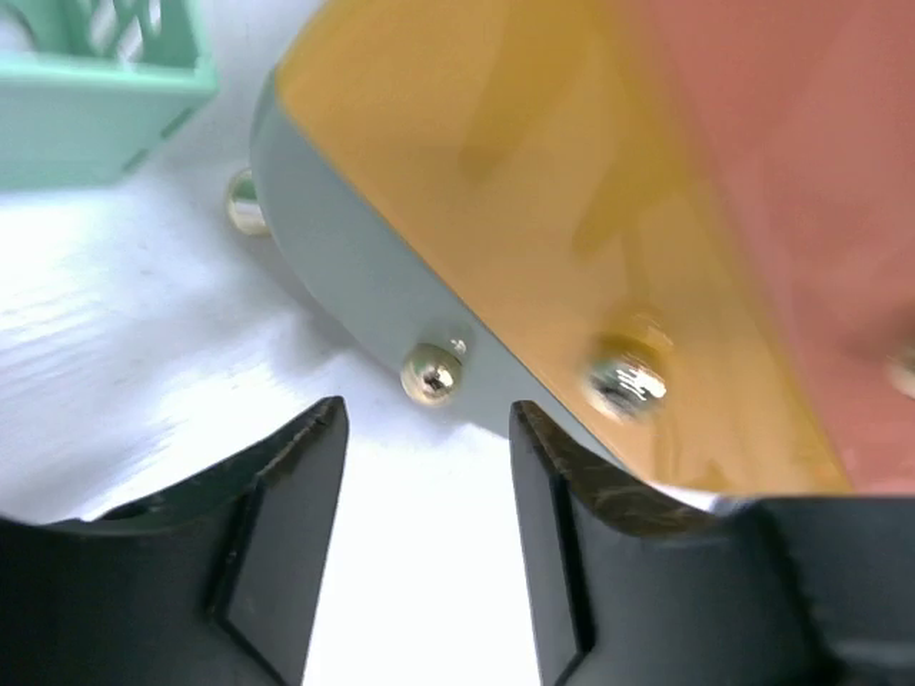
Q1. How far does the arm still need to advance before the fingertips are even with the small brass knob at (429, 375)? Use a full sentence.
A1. Along the gripper's pointing direction, the small brass knob at (429, 375) lies ahead of the fingertips by 0.039 metres.

